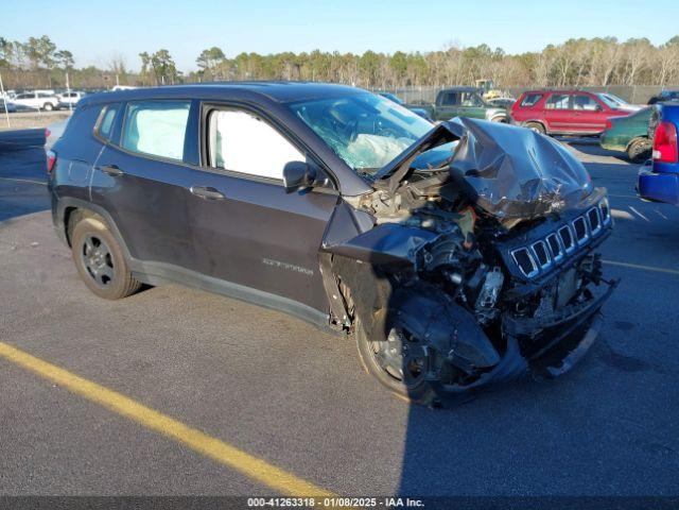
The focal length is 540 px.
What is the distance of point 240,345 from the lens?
4078 mm

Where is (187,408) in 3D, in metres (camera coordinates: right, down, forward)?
(-0.93, 0.94, 3.32)

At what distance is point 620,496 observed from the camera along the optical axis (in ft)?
8.29

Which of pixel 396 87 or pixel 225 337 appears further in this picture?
pixel 396 87

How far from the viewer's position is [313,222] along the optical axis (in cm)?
336

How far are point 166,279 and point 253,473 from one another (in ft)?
6.93

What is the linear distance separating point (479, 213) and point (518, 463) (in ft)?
4.51

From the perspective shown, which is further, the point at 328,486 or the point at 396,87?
the point at 396,87

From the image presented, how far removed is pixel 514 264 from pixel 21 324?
13.1 ft

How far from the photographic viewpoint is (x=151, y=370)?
3775mm

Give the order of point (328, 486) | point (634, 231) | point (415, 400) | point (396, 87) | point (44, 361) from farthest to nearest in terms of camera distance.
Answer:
point (396, 87) → point (634, 231) → point (44, 361) → point (415, 400) → point (328, 486)

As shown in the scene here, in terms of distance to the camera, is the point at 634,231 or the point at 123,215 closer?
the point at 123,215

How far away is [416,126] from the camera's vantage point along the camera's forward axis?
14.6 ft

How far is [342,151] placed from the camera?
360 cm

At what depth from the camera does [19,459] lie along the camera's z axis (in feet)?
9.40

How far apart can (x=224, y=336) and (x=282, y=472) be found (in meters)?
1.68

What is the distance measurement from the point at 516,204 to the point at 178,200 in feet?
7.79

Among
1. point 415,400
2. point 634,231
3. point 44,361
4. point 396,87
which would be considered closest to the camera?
point 415,400

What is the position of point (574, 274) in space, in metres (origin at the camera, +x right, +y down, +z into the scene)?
(1.58, 0.13, 3.64)

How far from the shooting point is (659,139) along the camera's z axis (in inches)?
240

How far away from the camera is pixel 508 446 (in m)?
2.89

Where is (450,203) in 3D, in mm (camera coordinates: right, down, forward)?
(662, -307, 3234)

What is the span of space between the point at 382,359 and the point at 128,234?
2416mm
